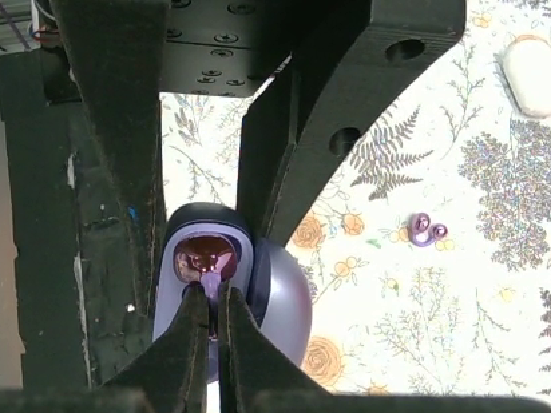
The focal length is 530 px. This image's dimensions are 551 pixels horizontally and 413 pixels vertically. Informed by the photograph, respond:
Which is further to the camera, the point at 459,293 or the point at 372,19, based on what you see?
the point at 459,293

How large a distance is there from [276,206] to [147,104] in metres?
0.049

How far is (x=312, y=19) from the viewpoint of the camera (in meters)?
0.128

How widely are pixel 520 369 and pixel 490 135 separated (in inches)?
7.67

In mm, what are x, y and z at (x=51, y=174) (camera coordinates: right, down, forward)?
(-195, -28, 441)

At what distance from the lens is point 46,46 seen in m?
0.464

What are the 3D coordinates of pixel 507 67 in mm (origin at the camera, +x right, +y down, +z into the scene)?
(198, -119, 478)

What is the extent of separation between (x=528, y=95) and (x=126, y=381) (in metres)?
0.470

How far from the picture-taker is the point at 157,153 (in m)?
0.134

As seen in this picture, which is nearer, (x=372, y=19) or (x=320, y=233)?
(x=372, y=19)

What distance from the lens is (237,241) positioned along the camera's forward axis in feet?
0.504

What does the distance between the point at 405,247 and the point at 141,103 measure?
36.0 cm

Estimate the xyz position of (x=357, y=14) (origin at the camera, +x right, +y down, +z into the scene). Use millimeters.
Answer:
(16, -38, 109)

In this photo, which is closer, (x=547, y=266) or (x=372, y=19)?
(x=372, y=19)

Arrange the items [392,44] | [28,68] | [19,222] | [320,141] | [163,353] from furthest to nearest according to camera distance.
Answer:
1. [28,68]
2. [19,222]
3. [320,141]
4. [392,44]
5. [163,353]

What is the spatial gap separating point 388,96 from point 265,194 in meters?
0.046

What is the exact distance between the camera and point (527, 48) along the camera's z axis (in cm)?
47.3

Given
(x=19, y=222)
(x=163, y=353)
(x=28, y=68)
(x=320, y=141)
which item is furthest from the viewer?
(x=28, y=68)

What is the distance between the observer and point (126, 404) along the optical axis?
34 mm

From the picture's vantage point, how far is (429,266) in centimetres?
44.4

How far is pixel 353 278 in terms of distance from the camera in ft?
1.437

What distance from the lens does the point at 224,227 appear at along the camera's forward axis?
151mm

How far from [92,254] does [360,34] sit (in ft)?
1.222
